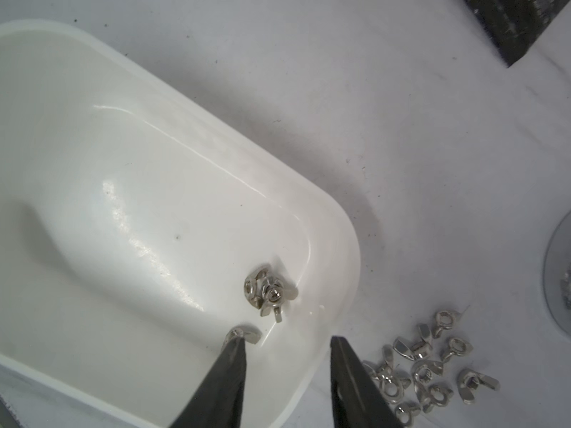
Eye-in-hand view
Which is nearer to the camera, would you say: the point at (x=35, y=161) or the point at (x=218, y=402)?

the point at (x=218, y=402)

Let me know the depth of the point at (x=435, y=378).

roughly 9.2 inches

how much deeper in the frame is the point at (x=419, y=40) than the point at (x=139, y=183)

roughly 1.3 inches

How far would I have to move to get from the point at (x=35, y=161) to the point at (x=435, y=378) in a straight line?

roughly 15.2 inches

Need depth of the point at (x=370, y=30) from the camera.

roughly 8.5 inches

